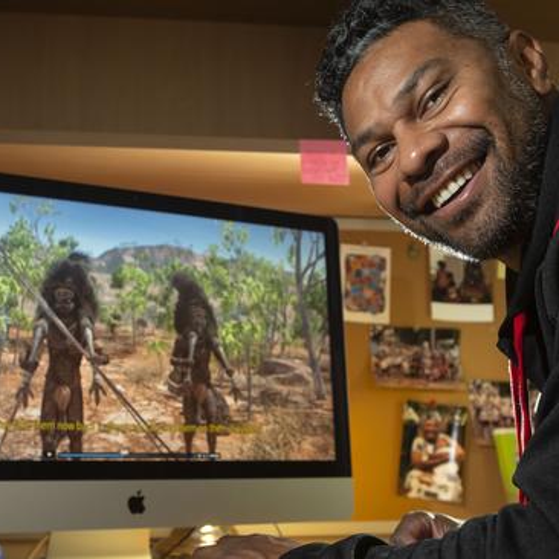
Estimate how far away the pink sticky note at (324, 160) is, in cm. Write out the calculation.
Edges: (299, 162), (348, 162)
Real span ≈ 7.5 cm
Span in pixels = 348 − 299 = 49 px
Focal length ≈ 930 px
Distance from the camera = focal length × real span ÷ span in pixels = 930 × 7.5 ÷ 49 = 142.3 cm
